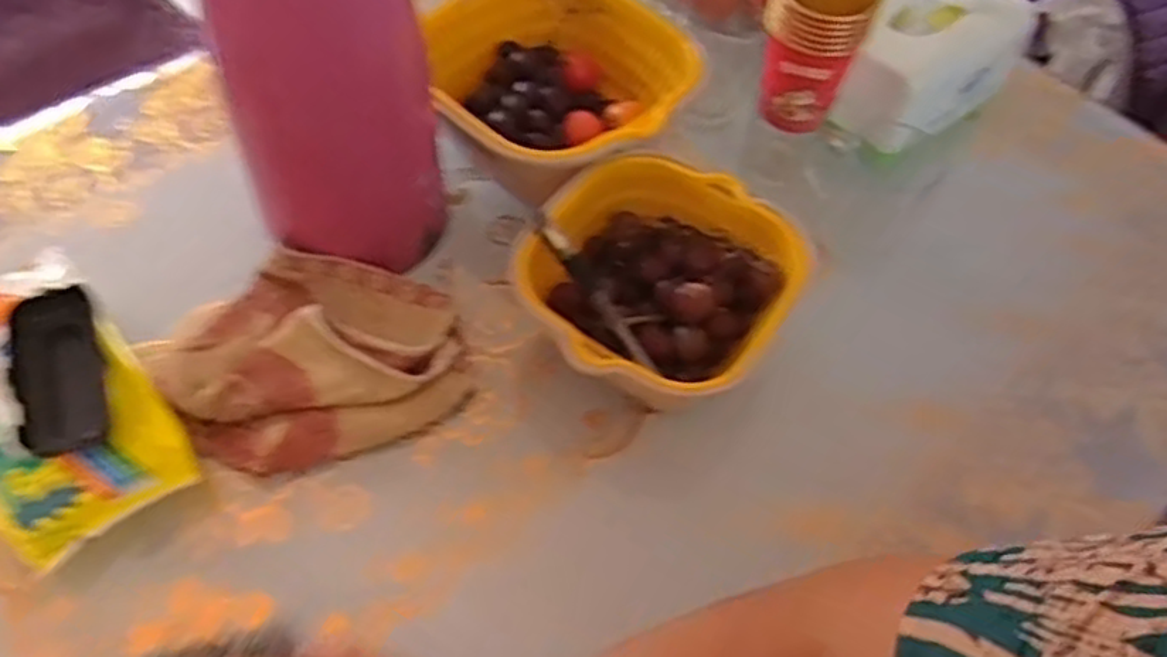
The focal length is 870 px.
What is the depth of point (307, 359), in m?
0.574
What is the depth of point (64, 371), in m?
0.510
